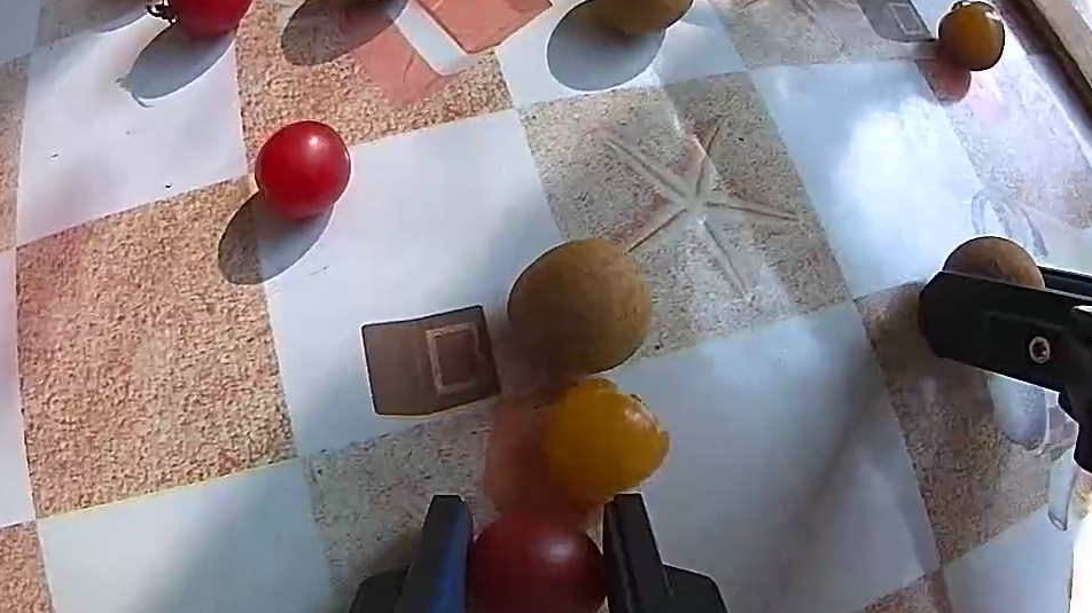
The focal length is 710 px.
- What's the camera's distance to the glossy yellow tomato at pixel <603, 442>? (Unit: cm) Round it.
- I'd estimate 12 cm.
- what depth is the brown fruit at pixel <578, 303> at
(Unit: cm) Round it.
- I'd say 12 cm.
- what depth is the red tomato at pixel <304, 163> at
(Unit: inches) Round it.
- Its depth is about 5 in.
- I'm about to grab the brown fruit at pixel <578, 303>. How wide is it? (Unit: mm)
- That'd be about 24 mm.
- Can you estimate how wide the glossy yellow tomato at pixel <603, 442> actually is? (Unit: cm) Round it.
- 2 cm or so.
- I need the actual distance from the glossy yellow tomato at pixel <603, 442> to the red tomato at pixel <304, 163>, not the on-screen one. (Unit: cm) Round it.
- Somewhere around 8 cm.
